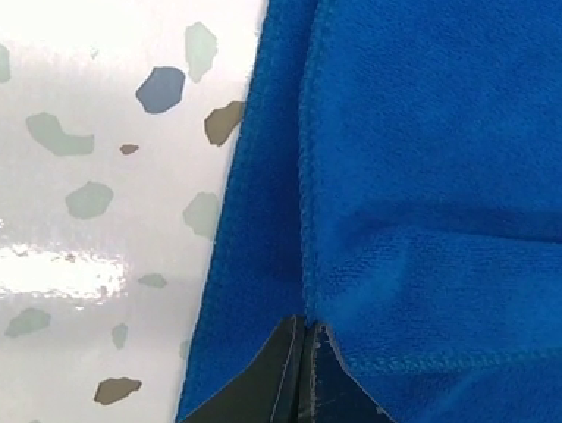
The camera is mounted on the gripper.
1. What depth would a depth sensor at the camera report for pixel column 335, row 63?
18.5 cm
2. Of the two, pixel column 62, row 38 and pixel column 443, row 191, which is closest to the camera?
pixel column 62, row 38
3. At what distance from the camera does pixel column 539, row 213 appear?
20.6 cm
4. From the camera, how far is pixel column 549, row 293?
20.7 cm
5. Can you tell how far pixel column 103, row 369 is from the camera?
19.2 cm
